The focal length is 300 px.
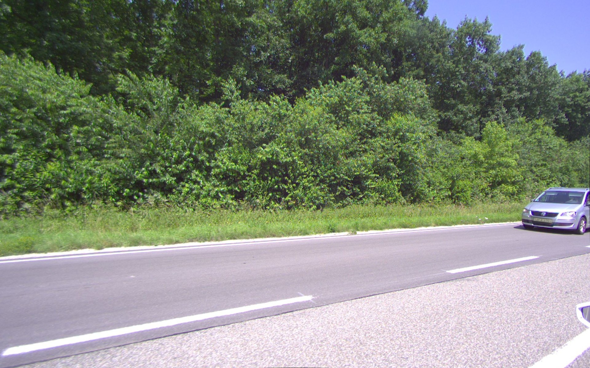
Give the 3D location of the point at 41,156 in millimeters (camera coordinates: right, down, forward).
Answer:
(-8222, -921, 9725)

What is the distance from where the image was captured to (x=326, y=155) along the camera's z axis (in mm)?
15801

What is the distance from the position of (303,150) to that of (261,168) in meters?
2.12

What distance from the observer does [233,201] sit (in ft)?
40.8

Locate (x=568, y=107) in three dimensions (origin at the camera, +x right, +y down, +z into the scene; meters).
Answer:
(42.50, -11.80, 47.34)

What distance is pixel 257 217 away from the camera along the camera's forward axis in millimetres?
10756

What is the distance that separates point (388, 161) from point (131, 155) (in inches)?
472

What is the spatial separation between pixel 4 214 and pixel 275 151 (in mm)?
8792

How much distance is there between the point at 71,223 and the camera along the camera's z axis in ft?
28.4

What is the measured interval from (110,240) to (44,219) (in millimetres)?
2765

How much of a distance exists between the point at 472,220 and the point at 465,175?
332 inches

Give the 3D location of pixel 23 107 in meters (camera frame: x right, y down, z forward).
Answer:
(-9.53, -2.63, 10.55)

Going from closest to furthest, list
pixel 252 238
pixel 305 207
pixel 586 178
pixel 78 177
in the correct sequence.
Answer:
pixel 252 238, pixel 78 177, pixel 305 207, pixel 586 178

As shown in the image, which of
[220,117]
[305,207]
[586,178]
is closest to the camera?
[220,117]

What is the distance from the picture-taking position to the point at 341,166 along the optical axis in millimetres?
15220

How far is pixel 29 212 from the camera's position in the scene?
30.4ft

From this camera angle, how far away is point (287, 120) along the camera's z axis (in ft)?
46.6

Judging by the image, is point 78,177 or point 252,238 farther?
point 78,177

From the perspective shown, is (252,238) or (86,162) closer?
(252,238)

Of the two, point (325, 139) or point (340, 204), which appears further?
point (340, 204)

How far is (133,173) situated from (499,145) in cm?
2565

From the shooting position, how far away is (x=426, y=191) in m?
18.8

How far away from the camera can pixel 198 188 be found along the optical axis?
11.9 metres
